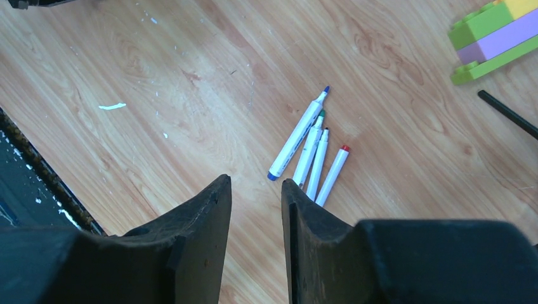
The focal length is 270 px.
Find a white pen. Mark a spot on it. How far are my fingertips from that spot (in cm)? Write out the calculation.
Where the fingertips would meet: pixel (255, 183), depth ≈ 14.9 cm
White pen: pixel (299, 132), depth ≈ 27.6 cm
Forward = object depth - fingertip depth = 27.6 - 14.9 = 12.7 cm
Right of the fingertips ≈ 4.0 cm
Down from the fingertips ≈ -3.6 cm
Straight-line distance = √(forward² + right² + down²) = √(12.7² + 4.0² + (-3.6)²) = 13.8 cm
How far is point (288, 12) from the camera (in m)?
0.278
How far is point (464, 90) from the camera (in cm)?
26.5
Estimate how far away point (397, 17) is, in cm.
26.6
